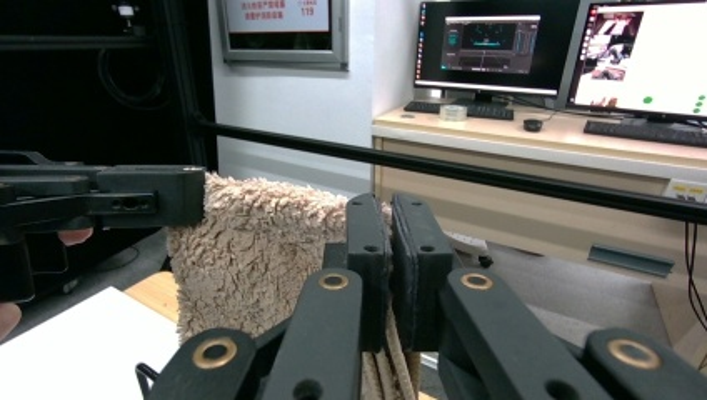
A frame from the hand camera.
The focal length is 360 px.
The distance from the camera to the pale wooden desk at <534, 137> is 1.18 meters.
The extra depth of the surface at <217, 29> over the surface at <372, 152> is 0.43 meters.
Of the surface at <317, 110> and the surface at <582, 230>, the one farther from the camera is the surface at <317, 110>.
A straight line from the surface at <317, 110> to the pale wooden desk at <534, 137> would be 0.81 meters long.
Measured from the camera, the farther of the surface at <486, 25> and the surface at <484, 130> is the surface at <486, 25>.
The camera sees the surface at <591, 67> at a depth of 1.31 meters.
